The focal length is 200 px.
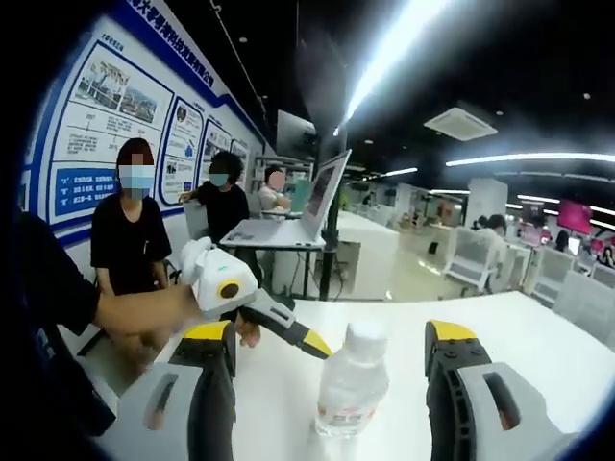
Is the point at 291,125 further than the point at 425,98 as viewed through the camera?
No

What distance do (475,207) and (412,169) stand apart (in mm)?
1956

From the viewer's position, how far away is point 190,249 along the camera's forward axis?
18.7 cm

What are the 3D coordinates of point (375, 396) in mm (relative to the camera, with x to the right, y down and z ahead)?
(38, 125, 116)

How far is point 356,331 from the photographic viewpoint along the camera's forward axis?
0.124 m

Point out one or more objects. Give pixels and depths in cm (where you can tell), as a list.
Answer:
- open laptop (308,207)
- bottle (351,384): 11.9 cm

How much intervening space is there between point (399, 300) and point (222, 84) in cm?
358.2

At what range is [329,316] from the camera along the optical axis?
1.417 ft

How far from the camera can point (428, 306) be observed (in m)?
0.500

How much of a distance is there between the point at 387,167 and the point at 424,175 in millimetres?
1058

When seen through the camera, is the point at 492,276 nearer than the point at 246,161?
Yes

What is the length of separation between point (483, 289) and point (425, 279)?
1157mm

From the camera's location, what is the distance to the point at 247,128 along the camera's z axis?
3502 millimetres

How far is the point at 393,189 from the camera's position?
191.75 inches

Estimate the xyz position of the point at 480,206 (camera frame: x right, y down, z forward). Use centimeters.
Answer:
(380.2, -64.6, 392.7)

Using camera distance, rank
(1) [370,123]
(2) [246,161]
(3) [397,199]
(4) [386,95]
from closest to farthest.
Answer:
(4) [386,95], (1) [370,123], (2) [246,161], (3) [397,199]

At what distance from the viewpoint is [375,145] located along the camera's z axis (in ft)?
15.347

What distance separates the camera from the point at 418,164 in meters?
4.795
